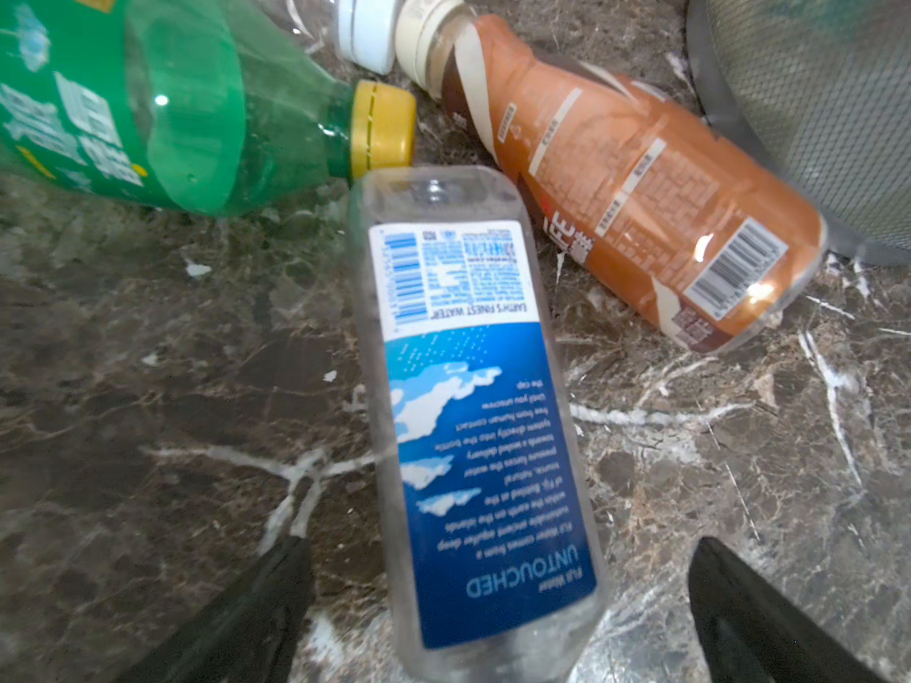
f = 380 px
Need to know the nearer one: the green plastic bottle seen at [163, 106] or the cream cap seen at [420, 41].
green plastic bottle
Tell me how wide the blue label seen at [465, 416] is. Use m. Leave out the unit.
0.040
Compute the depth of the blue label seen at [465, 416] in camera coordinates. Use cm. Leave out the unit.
9.0
